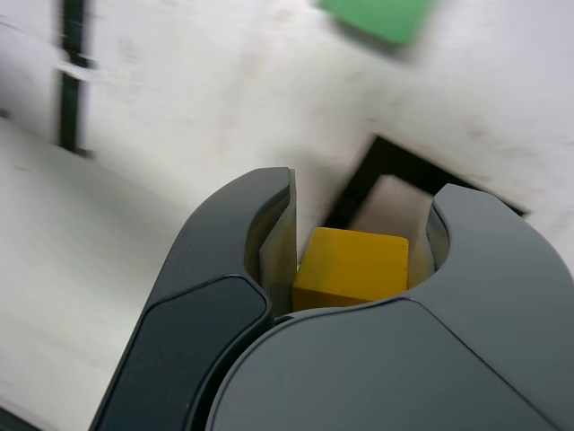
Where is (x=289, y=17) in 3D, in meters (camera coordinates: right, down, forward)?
(0.002, -0.097, 0.171)

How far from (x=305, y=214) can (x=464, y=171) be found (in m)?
0.094

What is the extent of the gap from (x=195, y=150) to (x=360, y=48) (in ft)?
0.372

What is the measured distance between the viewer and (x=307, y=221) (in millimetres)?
228

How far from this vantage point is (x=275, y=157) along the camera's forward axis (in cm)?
21.0

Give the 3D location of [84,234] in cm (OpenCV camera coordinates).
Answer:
(-16.2, 1.5, 28.3)

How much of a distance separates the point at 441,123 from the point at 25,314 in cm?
42.5

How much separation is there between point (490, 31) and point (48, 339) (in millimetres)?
468

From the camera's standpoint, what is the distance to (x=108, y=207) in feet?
0.860

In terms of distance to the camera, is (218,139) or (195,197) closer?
(218,139)

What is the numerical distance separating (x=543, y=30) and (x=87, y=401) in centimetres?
54.7

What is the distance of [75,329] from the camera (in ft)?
1.170

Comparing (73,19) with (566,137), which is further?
(73,19)

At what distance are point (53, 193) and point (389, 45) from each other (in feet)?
0.847

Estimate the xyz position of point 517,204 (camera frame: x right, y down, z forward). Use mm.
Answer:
(128, -6, 190)

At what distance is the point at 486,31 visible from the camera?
0.155m

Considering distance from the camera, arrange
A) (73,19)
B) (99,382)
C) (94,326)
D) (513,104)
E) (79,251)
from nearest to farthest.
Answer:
1. (513,104)
2. (73,19)
3. (79,251)
4. (94,326)
5. (99,382)

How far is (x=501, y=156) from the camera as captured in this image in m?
0.180

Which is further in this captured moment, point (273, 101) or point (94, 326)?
point (94, 326)

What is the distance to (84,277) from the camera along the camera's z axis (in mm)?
311

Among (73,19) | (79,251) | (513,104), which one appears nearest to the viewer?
(513,104)

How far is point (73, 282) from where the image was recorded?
0.318 metres

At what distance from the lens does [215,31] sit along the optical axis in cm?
18.2
